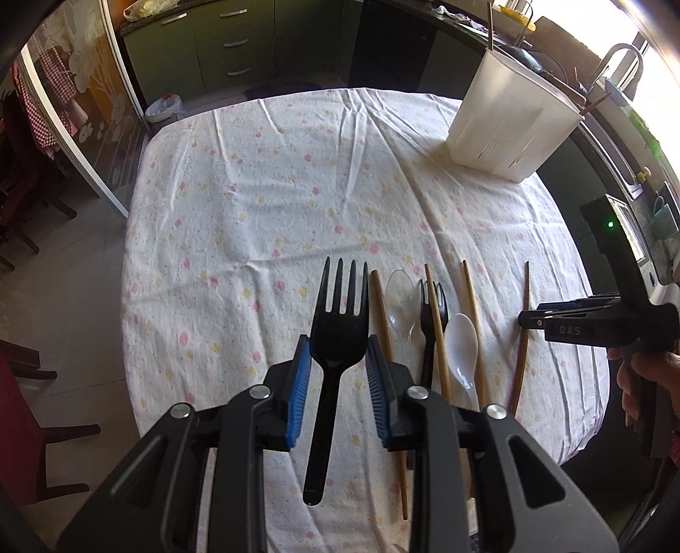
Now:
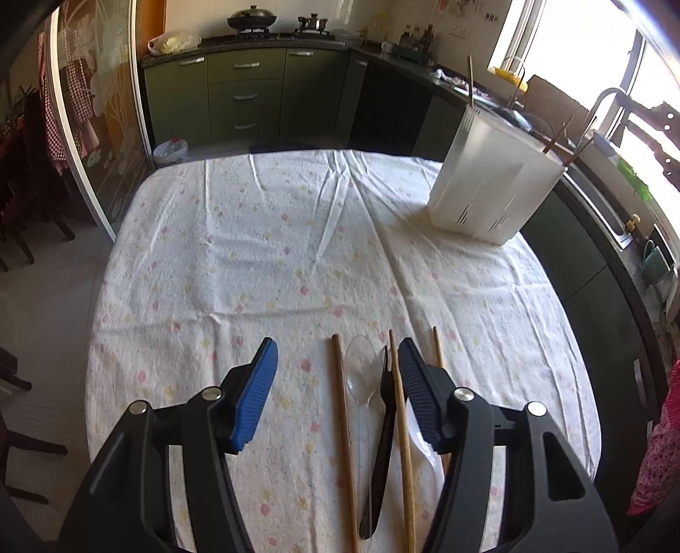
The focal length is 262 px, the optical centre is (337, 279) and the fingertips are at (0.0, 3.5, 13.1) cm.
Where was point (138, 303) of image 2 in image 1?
[167, 265]
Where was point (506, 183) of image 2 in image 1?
[525, 126]
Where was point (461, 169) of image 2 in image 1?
[481, 110]
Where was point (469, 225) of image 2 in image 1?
[489, 162]
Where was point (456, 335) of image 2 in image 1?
[483, 269]
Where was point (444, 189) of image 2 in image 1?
[464, 128]
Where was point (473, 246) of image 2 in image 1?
[493, 183]
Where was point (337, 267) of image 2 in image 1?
[368, 205]
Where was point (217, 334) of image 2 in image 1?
[257, 282]
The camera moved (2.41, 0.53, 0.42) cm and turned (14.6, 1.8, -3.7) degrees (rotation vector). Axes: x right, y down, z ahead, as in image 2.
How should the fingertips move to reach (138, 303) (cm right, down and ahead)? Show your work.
Match in image 1: (167, 265)
Lens distortion: too large to triangulate
Estimated depth: about 19.3 cm
Right of the camera: about -18.7 cm
Down from the camera: about 2.3 cm
Offset = (right, down, depth) - fingertips = (-18.7, 2.3, 19.3) - (0.0, 3.5, 13.1) = (-18.7, -1.2, 6.2) cm
Between the fingers? no
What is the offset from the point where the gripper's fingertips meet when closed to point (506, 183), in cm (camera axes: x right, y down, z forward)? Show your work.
Match in image 1: (525, 126)
Lens distortion: too large to triangulate
Estimated depth: about 23.6 cm
Right of the camera: about 19.1 cm
Down from the camera: about -10.9 cm
Offset = (right, down, depth) - fingertips = (19.1, -10.9, 23.6) - (0.0, 3.5, 13.1) = (19.1, -14.4, 10.5) cm
Between the fingers? no
